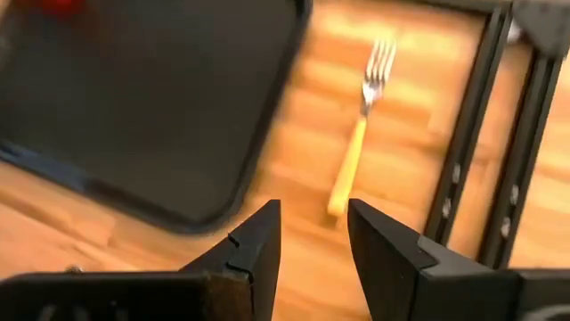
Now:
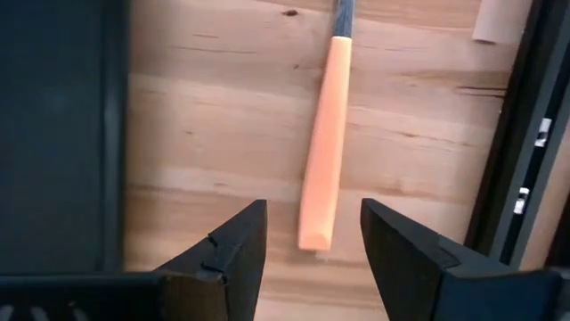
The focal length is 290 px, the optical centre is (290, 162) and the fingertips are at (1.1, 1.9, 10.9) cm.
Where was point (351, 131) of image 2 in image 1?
[363, 162]
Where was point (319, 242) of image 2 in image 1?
[338, 211]
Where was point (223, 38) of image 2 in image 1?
[313, 110]
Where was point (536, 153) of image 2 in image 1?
[453, 185]
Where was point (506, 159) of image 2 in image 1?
[440, 189]
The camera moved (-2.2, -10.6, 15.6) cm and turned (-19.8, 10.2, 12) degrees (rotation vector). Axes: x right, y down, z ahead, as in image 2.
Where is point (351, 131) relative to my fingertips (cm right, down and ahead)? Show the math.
In image 1: (363, 162)
Lens distortion: small
With the camera's turn undone = (363, 162) rotated by (19.8, -10.2, -12) degrees = (300, 49)
Shift in y = 49 - 131 = -82 px
Pixels from centre = 49 - 162 = -113 px
Depth = (focal length · move down - pixels from centre · move ahead) / shift = (290 · (-10.6) - (-113) · 15.6) / (-82) = (-3074 - (-1762.8)) / (-82) = -1311.2 / (-82) = 16.0 cm
Right of the camera = (x - centre x) · depth / focal length = (351 - 290) · 16.0 / 290 = 3.4 cm
Down from the camera = (y - centre y) · depth / focal length = (131 - 162) · 16.0 / 290 = -1.7 cm
Offset = (right, down, depth) - fingertips = (3.4, -1.7, 16.0) - (1.1, 1.9, 10.9) = (2.3, -3.6, 5.1) cm
Between the fingers? no
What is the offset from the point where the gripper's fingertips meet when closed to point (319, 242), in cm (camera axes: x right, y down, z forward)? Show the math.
In image 1: (338, 211)
Lens distortion: small
With the camera's turn undone = (338, 211) rotated by (19.8, -10.2, -12) degrees = (284, 105)
Shift in y = 105 - 242 = -137 px
Pixels from centre = 105 - 162 = -57 px
Depth = (focal length · move down - pixels from centre · move ahead) / shift = (290 · (-10.6) - (-57) · 15.6) / (-137) = (-3074 - (-889.2)) / (-137) = -2184.8 / (-137) = 15.9 cm
Right of the camera = (x - centre x) · depth / focal length = (319 - 290) · 15.9 / 290 = 1.6 cm
Down from the camera = (y - centre y) · depth / focal length = (242 - 162) · 15.9 / 290 = 4.4 cm
Offset = (right, down, depth) - fingertips = (1.6, 4.4, 15.9) - (1.1, 1.9, 10.9) = (0.5, 2.5, 5.0) cm
Between the fingers? no
